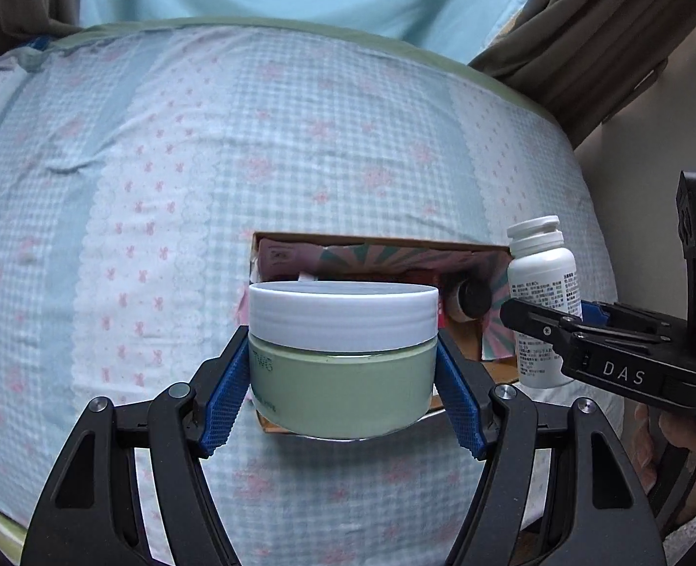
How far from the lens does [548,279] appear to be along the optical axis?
0.156 m

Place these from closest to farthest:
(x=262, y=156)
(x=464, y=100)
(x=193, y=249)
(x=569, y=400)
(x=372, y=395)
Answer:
(x=372, y=395)
(x=193, y=249)
(x=262, y=156)
(x=569, y=400)
(x=464, y=100)

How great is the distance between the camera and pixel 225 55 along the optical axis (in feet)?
1.299

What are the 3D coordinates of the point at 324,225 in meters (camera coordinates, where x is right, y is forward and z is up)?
(-0.030, 0.384, 0.074)

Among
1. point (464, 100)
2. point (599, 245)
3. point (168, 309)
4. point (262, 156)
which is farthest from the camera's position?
point (599, 245)

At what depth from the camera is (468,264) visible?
1.255 feet

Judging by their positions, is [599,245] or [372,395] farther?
[599,245]

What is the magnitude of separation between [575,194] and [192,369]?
891mm

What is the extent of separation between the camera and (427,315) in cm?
8.9

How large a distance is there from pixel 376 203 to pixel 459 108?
0.340 meters

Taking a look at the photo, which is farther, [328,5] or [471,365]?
[328,5]

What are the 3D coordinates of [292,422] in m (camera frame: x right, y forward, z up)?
(-0.016, 0.084, -0.043)

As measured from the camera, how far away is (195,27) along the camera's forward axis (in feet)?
1.266

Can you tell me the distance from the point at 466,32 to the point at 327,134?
0.739 metres

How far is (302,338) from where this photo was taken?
0.263 ft

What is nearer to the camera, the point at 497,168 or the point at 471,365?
the point at 471,365

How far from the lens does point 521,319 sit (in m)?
0.166

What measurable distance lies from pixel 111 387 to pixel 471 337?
1.585 ft

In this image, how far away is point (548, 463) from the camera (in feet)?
1.302

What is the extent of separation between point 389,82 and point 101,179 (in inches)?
20.92

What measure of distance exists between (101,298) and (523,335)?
0.426 m

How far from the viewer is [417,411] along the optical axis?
91mm

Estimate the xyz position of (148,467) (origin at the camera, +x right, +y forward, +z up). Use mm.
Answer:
(-231, 247, -226)
